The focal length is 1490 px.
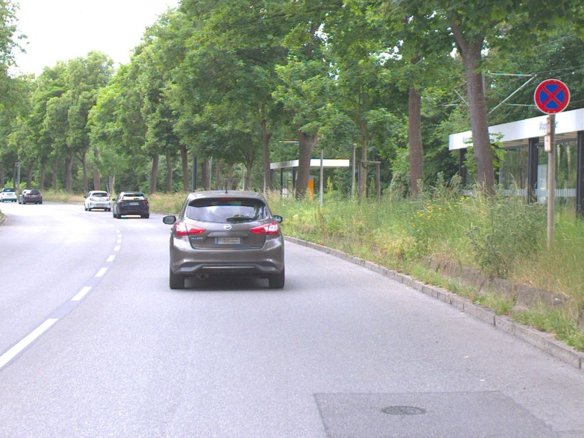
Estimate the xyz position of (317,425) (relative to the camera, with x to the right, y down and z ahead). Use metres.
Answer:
(0.17, 1.38, 10.05)

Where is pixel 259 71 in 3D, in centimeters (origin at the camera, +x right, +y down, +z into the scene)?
(-122, -543, 5517)

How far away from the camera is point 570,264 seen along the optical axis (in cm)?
1653

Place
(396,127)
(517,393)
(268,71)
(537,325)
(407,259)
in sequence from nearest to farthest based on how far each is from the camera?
(517,393)
(537,325)
(407,259)
(396,127)
(268,71)

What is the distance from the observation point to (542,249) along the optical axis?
740 inches

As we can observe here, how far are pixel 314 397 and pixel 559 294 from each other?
6221 mm

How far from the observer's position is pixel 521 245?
62.8ft

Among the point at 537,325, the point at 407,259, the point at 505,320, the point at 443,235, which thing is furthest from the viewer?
the point at 407,259

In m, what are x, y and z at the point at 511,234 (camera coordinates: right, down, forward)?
(2.92, 0.20, 19.91)

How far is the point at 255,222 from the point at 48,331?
5925mm

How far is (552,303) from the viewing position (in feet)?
49.3

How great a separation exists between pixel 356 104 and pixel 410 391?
33.1m

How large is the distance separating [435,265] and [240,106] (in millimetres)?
37672

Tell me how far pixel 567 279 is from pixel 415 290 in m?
6.80

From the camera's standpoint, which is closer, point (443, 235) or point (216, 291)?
point (216, 291)

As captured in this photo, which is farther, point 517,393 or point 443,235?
point 443,235

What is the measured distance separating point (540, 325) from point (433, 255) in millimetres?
9666

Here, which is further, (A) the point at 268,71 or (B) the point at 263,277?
(A) the point at 268,71

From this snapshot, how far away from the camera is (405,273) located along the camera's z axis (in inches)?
998

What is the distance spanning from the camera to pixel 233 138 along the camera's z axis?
240ft

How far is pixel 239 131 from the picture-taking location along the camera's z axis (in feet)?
235

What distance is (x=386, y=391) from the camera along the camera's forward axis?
1177cm

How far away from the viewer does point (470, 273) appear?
19.7 metres
